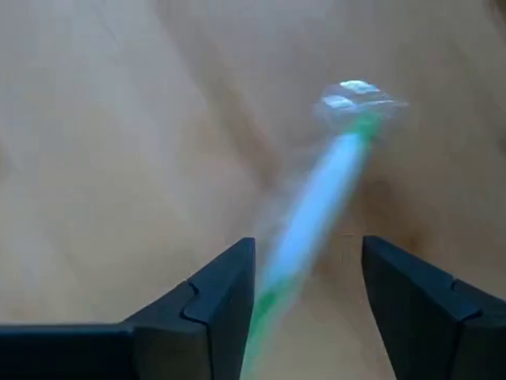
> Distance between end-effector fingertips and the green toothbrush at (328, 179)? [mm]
The gap is 26mm.
